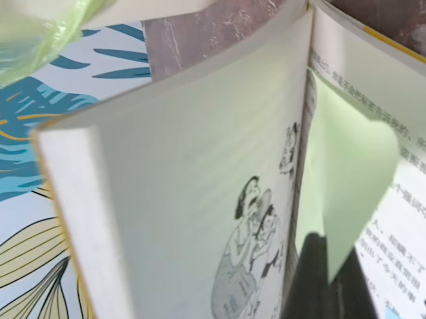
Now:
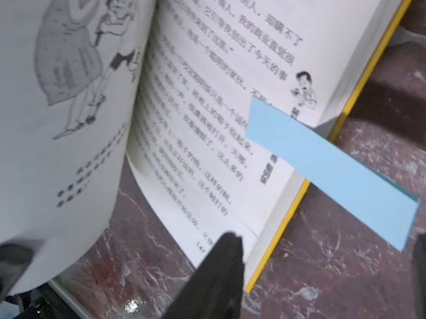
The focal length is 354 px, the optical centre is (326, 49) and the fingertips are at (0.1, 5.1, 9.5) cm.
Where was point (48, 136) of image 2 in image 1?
out of view
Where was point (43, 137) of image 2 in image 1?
out of view
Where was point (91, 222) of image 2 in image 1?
out of view
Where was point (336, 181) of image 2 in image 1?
out of view
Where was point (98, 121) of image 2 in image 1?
out of view
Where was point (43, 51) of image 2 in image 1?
[216, 297]
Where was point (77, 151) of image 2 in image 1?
out of view
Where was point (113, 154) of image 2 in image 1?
out of view
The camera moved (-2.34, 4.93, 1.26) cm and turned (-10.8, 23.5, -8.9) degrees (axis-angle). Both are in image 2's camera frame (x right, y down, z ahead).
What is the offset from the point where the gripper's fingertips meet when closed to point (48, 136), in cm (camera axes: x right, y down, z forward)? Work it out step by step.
Same point in image 1: out of view, so can't triangulate
Depth by eye ≈ 12.5 cm
Right of the camera ≈ -9.8 cm
Down from the camera ≈ 2.9 cm
From the fingertips = (right, down, depth) - fingertips = (-9.8, 2.9, 12.5) - (0.1, 5.1, 9.5) = (-9.9, -2.2, 3.0) cm
Between the fingers? no
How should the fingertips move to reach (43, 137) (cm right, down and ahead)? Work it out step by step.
Same point in image 1: out of view, so can't triangulate
Depth by eye ≈ 12.4 cm
Right of the camera ≈ -9.9 cm
Down from the camera ≈ 2.9 cm
From the fingertips = (right, down, depth) - fingertips = (-9.9, 2.9, 12.4) - (0.1, 5.1, 9.5) = (-10.0, -2.2, 2.9) cm
Between the fingers? no
